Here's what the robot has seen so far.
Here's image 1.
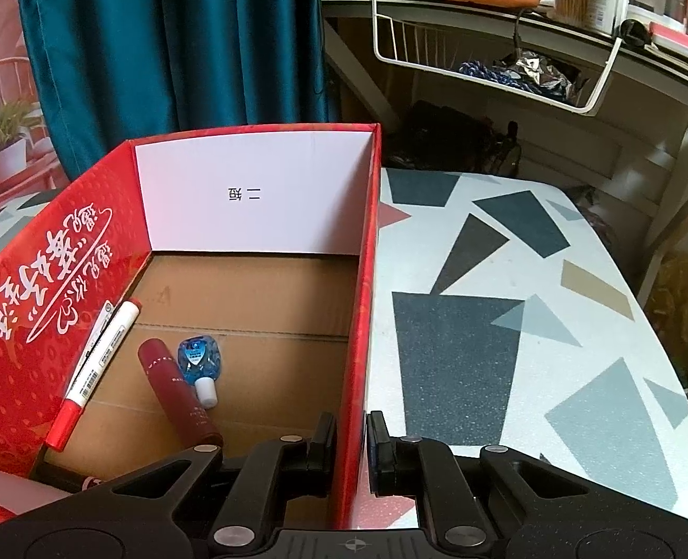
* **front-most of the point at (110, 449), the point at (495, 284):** The point at (110, 449)
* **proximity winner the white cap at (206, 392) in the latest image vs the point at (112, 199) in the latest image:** The white cap at (206, 392) in the latest image
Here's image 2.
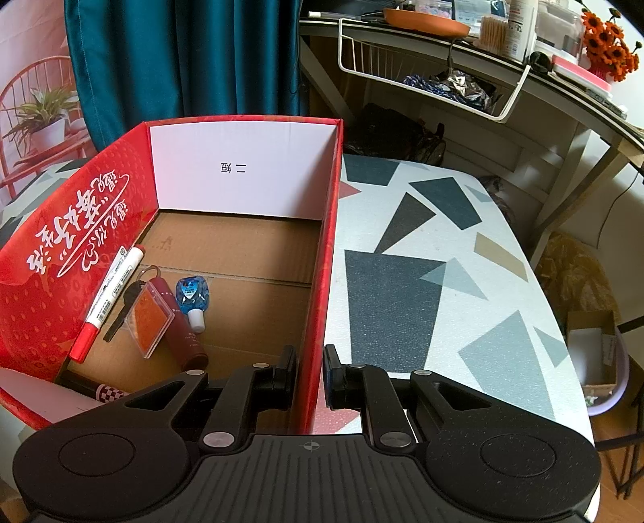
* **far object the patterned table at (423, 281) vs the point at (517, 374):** The patterned table at (423, 281)
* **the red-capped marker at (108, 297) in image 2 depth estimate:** 10 inches
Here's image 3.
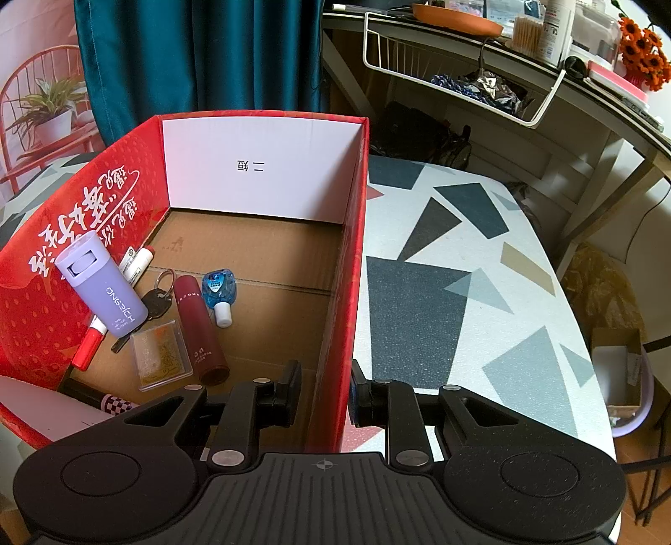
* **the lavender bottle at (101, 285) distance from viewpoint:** 8 inches
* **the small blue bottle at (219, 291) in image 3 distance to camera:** 10 inches
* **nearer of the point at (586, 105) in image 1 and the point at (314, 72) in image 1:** The point at (586, 105) in image 1
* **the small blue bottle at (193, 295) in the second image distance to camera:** 10 inches
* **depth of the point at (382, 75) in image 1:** 37 inches
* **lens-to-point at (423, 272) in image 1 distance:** 15 inches
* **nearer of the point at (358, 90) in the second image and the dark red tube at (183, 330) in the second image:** The dark red tube at (183, 330) in the second image
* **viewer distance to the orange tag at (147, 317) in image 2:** 9 inches
